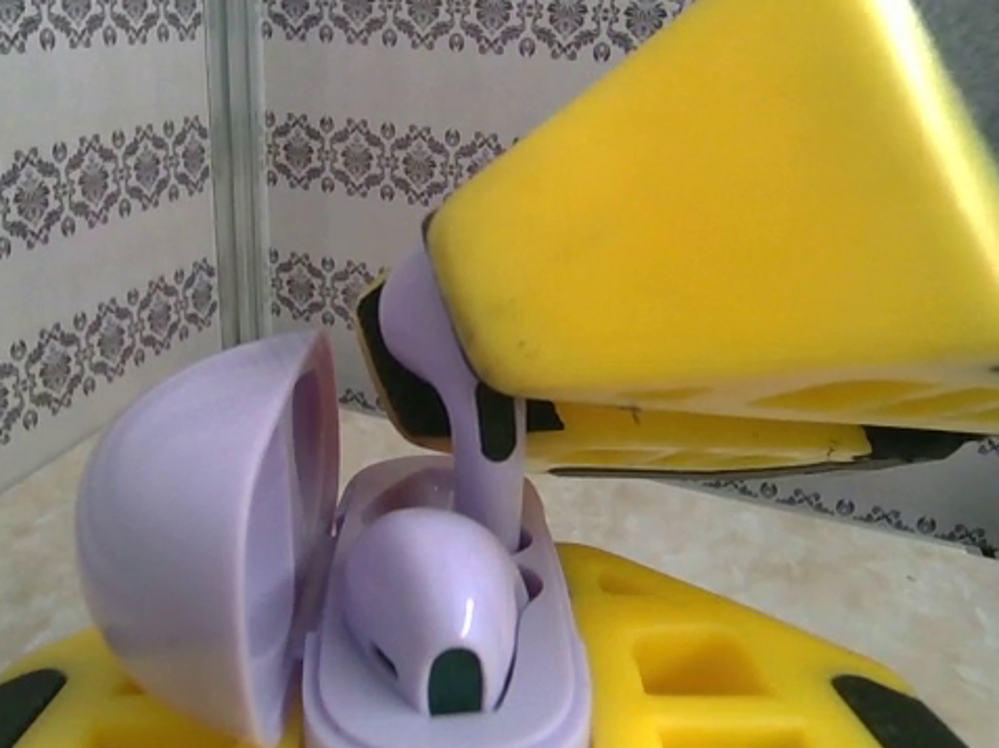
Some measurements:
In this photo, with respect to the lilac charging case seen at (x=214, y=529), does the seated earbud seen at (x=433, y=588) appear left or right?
right

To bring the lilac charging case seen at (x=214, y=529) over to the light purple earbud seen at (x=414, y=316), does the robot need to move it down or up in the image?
up

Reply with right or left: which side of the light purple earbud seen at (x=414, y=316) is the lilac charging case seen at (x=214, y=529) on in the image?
left

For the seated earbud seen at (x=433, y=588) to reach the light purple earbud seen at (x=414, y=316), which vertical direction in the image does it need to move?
up

